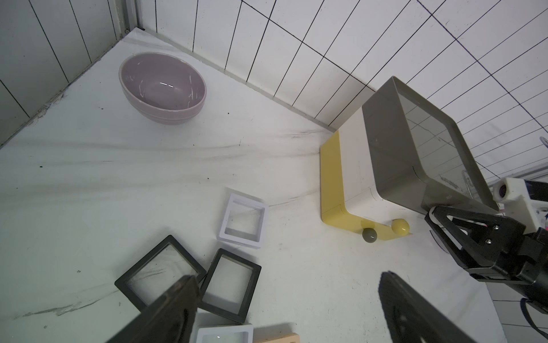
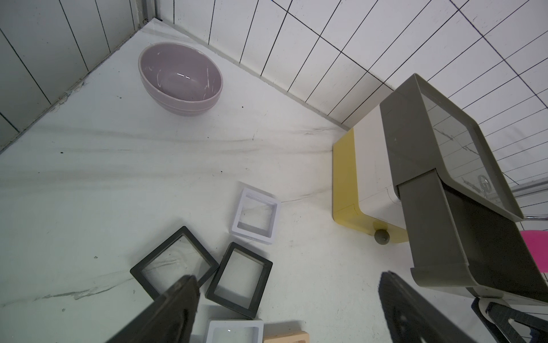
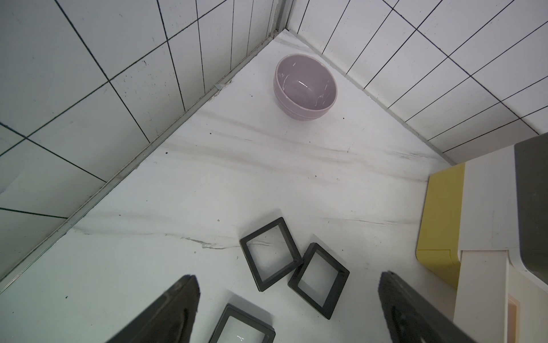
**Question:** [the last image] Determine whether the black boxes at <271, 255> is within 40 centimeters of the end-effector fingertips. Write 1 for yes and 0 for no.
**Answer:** 1

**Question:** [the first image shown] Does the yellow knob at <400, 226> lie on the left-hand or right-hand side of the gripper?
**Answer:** Right

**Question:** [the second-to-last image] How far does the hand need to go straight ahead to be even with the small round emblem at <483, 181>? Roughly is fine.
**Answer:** 19 centimeters

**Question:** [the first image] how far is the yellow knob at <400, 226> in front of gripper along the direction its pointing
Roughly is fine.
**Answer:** 20 centimeters

